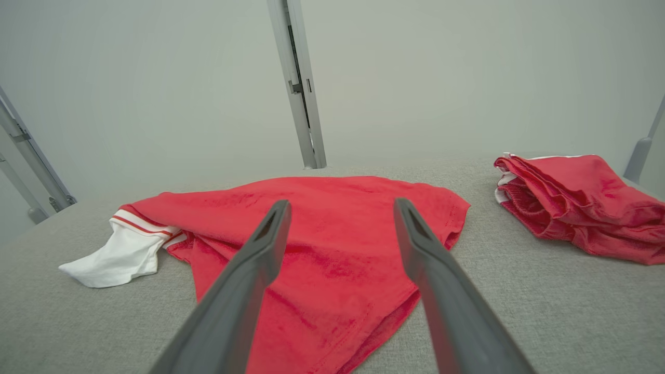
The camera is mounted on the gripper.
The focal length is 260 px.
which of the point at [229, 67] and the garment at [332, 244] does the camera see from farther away It's the point at [229, 67].
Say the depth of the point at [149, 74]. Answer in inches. 29.1 in or so.
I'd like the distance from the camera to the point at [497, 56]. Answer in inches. Close to 24.7 in.
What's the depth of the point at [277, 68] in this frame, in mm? Its depth is about 702 mm.
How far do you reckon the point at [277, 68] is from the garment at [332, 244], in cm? I'd say 60.4 cm.
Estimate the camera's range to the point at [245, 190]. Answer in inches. Its depth is about 13.7 in.
